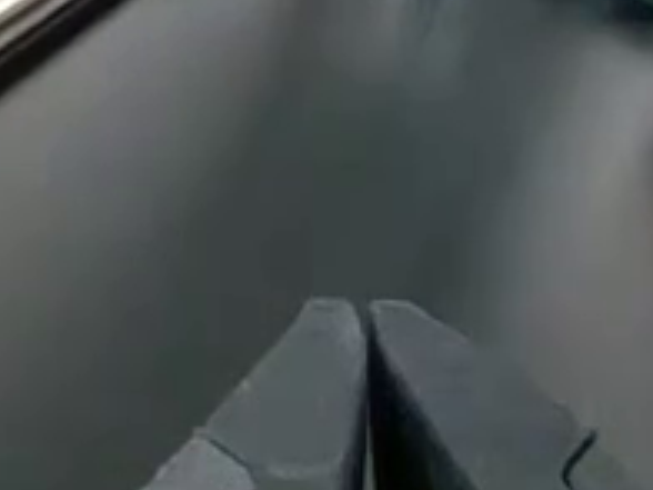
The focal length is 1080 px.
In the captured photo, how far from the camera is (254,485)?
68mm

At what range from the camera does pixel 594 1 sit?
699mm

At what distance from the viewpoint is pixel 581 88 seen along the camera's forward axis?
2.035 ft

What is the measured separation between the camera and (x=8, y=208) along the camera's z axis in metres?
0.460

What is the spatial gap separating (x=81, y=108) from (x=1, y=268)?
114mm

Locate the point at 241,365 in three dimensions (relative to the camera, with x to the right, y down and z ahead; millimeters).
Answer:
(-34, 46, 426)

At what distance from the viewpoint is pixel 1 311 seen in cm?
41.9

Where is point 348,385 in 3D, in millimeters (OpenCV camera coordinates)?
(2, 11, 85)

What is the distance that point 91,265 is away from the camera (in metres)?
0.447

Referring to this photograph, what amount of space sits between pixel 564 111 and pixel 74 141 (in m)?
0.270

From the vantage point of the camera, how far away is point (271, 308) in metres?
0.449

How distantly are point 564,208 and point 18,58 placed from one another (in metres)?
0.283

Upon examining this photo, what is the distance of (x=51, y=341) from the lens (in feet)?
1.358

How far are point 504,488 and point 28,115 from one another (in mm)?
470

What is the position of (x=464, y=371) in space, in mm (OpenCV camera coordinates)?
(11, 10, 88)

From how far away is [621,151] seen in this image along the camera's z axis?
584mm

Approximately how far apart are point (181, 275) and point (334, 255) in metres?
0.070

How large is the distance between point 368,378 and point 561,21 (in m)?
0.617
